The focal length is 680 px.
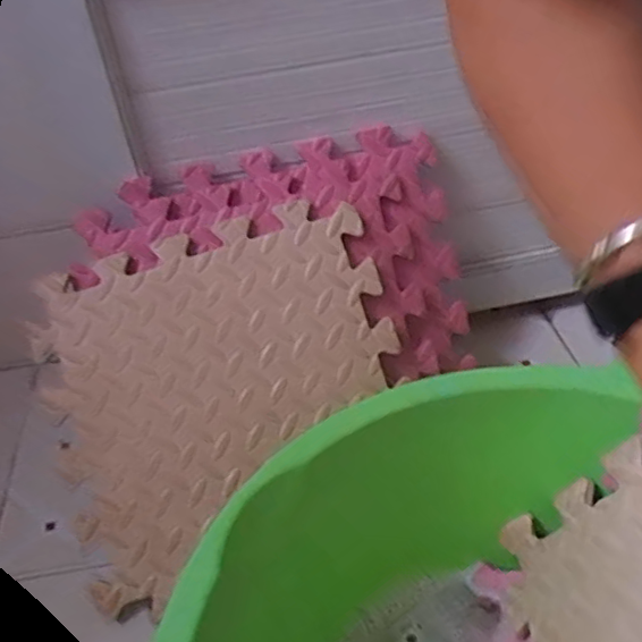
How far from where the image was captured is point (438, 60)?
60.7cm

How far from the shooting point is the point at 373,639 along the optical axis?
18.58 inches

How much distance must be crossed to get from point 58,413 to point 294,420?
197 mm

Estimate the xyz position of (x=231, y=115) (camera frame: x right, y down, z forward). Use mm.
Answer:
(-79, -183, 602)

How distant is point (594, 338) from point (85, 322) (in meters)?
0.535

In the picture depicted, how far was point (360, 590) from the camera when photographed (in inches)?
18.43

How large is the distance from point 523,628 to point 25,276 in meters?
0.632

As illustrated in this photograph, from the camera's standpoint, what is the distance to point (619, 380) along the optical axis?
1.350ft

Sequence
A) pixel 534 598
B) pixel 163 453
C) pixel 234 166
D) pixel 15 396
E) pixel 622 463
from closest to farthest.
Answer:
pixel 622 463, pixel 534 598, pixel 163 453, pixel 234 166, pixel 15 396

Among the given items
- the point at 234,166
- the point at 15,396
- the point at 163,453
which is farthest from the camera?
the point at 15,396

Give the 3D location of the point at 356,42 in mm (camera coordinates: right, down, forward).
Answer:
(31, -244, 592)

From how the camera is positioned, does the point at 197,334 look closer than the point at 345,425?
No

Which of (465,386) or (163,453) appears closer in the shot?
(465,386)

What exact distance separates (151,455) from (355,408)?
0.230 meters

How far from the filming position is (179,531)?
552mm

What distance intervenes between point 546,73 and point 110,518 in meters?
0.462

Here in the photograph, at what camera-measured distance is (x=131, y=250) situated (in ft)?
1.935

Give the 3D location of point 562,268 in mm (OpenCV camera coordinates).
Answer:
(265, -58, 745)

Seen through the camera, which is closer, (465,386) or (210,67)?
(465,386)

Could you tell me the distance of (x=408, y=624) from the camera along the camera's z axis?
480mm

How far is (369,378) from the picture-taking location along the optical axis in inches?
23.21

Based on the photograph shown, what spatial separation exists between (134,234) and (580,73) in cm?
41.9

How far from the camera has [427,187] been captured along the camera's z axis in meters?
0.634
